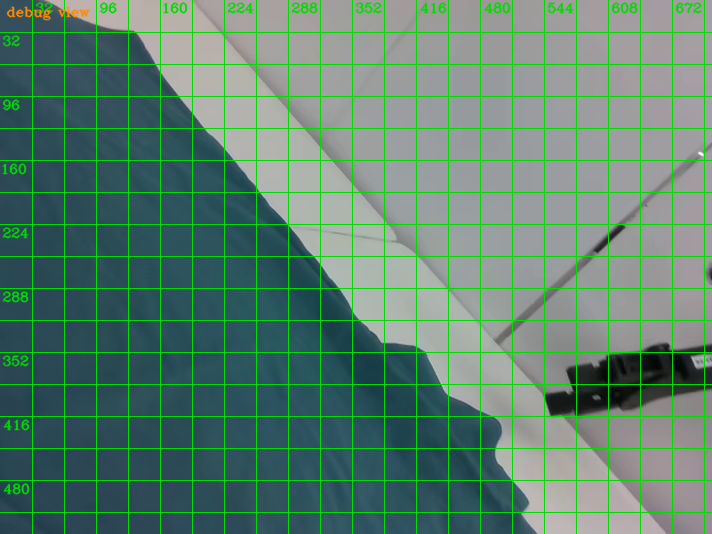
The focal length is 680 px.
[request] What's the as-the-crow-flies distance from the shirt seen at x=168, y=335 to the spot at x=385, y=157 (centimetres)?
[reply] 57.2
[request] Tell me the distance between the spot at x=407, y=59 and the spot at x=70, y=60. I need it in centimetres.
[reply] 44.5
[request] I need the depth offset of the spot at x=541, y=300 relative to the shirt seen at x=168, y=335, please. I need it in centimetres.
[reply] 41.2
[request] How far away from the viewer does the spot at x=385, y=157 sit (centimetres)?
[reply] 91.5
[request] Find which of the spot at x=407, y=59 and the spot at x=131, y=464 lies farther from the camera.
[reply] spot at x=407, y=59
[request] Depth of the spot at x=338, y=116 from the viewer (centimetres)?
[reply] 95.2
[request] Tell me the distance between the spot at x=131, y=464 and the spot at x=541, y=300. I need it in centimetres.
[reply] 60.1
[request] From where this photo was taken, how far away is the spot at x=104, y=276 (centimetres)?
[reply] 40.0
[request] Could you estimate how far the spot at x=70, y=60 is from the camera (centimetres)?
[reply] 59.0
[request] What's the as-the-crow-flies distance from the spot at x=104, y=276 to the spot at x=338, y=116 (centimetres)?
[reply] 60.8
